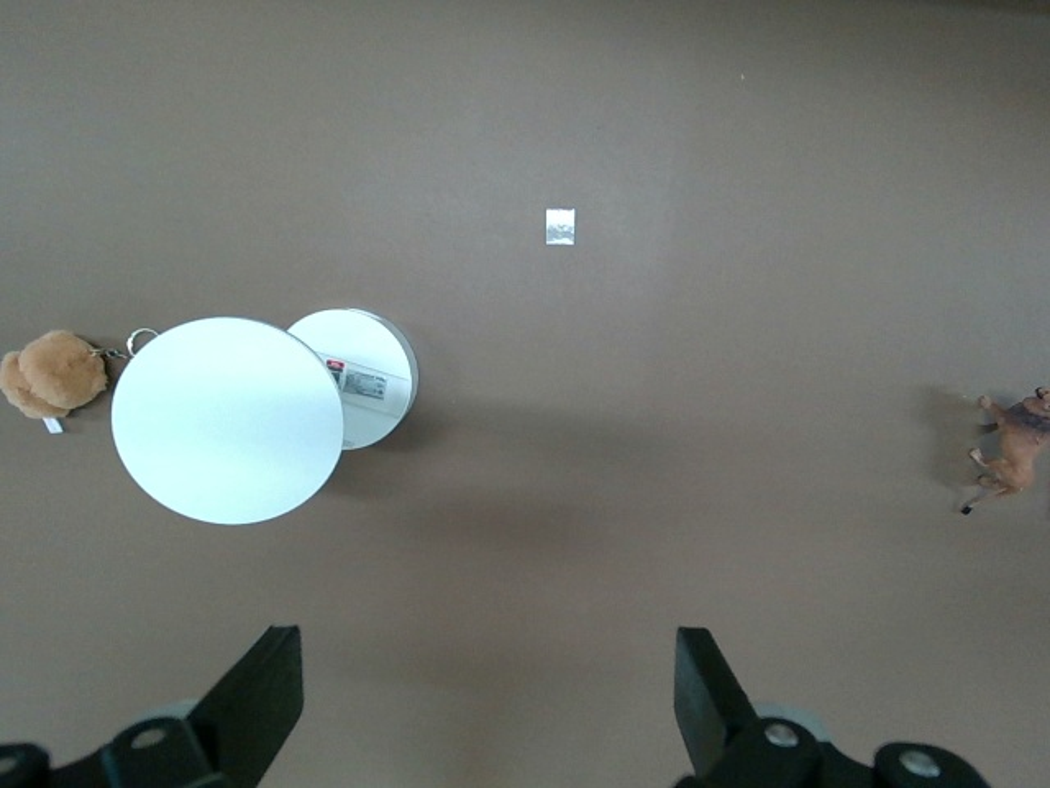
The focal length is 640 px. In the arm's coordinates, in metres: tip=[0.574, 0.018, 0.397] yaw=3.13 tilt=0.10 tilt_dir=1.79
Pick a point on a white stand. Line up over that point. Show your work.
White stand: pixel (369, 357)
Where the gripper would land: (507, 387)
Offset right in the image ≈ -0.112 m
Offset up in the image ≈ 0.033 m
Image right, in the arm's axes = (cos(yaw), sin(yaw)) = (cos(3.13), sin(3.13)) = (-1.000, 0.012)
Image up, in the arm's axes = (-sin(yaw), cos(yaw)) = (-0.012, -1.000)
Move = offset right × image right + offset up × image up = -0.112 × (-1.000, 0.012) + 0.033 × (-0.012, -1.000) = (0.112, -0.034) m
New position = tip + move = (0.574, 0.018) + (0.112, -0.034) = (0.686, -0.016) m
Distance to move = √(0.112² + (-0.034)²) = 0.117 m
Lined up to begin with (within 0.02 m)? 0.117 ≥ 0.02, so no
